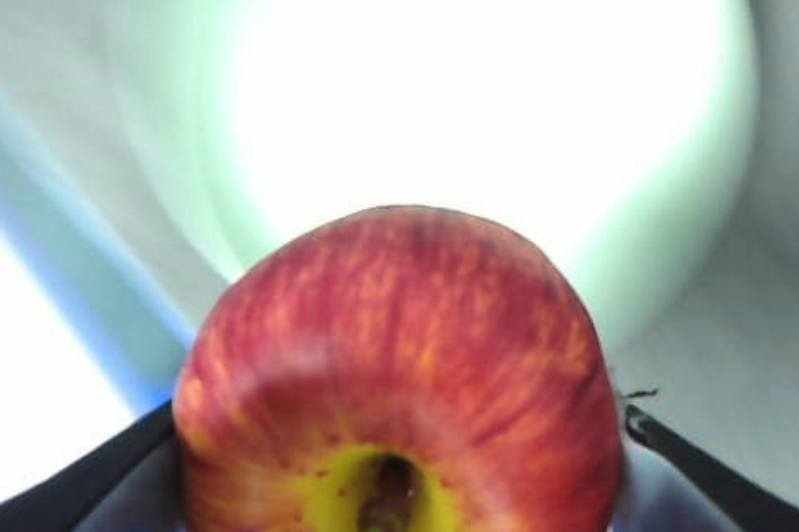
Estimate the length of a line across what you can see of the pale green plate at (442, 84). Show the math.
True span ≈ 23.5 cm
Edge pixels: (123, 105), (753, 105)
Span in the image = 753 - 123 = 630 px
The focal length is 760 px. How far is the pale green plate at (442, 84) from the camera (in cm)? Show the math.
Distance = focal length × true span / span in the image = 760 × 23.5 / 630 = 28.3 cm
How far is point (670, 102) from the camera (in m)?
0.243
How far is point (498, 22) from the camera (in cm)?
26.4
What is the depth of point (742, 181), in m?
0.249
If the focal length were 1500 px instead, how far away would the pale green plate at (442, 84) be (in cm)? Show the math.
Distance = focal length × true span / span in the image = 1500 × 23.5 / 630 = 56.0 cm
